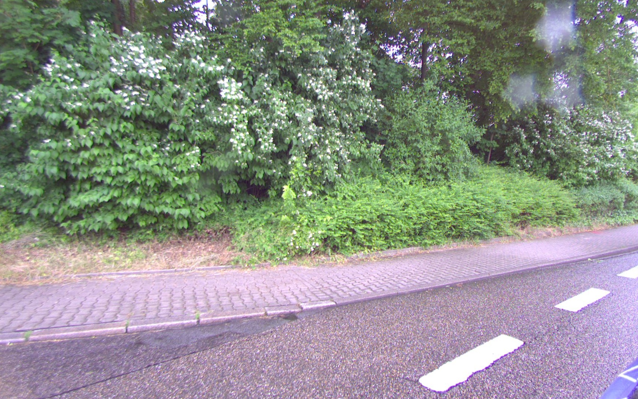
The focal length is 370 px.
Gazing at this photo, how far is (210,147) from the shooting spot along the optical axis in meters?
6.82

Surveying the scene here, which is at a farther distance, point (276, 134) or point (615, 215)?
point (615, 215)

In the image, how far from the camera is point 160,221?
6799 mm

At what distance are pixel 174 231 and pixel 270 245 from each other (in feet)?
5.75

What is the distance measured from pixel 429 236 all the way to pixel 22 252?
24.4ft

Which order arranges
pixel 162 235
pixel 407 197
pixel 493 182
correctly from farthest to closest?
pixel 493 182
pixel 407 197
pixel 162 235

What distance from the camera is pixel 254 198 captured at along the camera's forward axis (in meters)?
8.52

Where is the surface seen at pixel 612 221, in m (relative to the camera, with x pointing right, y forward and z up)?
(10.08, 12.56, -0.73)

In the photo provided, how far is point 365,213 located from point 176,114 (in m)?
3.81

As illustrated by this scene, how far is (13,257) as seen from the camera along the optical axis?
582cm

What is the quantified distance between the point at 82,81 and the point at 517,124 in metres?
13.2

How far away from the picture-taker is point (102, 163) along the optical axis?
5947mm

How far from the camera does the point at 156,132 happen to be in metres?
6.31

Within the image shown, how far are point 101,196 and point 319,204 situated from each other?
360cm

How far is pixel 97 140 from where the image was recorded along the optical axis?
578cm

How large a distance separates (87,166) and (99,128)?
61 cm

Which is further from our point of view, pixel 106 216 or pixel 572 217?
pixel 572 217

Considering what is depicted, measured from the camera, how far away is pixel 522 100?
11871mm

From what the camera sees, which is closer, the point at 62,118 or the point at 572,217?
the point at 62,118

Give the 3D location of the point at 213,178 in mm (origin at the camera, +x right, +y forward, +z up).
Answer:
(-2111, 7539, 405)

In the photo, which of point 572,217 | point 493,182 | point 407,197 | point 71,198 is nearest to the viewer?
point 71,198

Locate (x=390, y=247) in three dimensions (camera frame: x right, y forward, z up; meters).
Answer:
(1.52, 7.85, -0.97)

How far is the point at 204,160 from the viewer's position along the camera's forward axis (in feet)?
22.6
